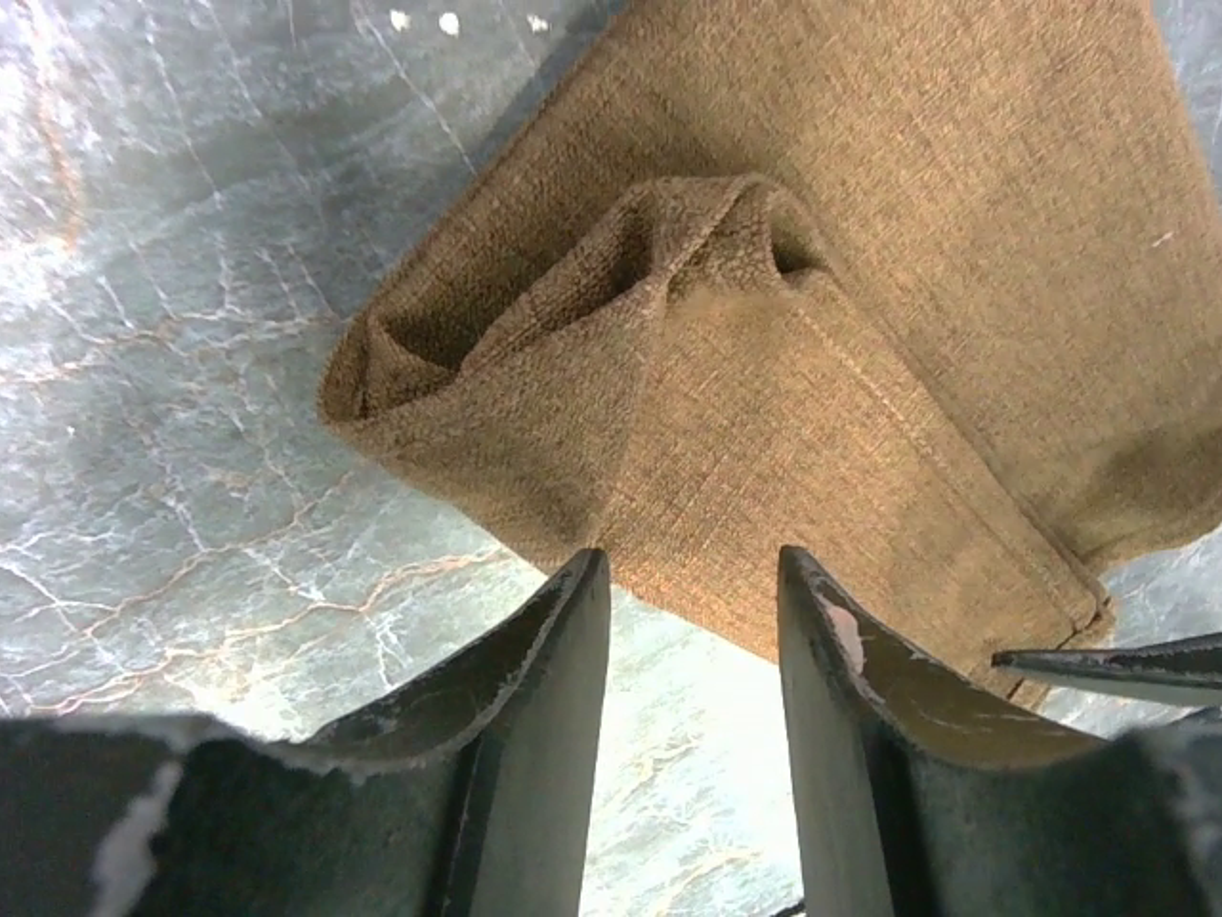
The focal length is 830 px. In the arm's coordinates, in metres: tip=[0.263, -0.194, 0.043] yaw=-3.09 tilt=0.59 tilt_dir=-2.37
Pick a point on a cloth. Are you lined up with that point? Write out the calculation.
Cloth: pixel (820, 304)
Where the gripper would land: (636, 502)
Gap right in the picture: about 0.039 m
Gap up in the picture: about 0.037 m
Picture right, in the arm's axes = (cos(yaw), sin(yaw)) = (cos(-3.09), sin(-3.09)) = (-0.999, -0.052)
Picture up, in the arm's axes = (-sin(yaw), cos(yaw)) = (0.052, -0.999)
Move = gap right * picture right + gap up * picture up = 0.039 * (-0.999, -0.052) + 0.037 * (0.052, -0.999) = (-0.037, -0.039) m
New position = tip + move = (0.263, -0.194) + (-0.037, -0.039) = (0.226, -0.233) m
Length of the move = sqrt((-0.037)^2 + (-0.039)^2) = 0.054 m
Lined up (within 0.02 m)? 0.054 >= 0.02, so no
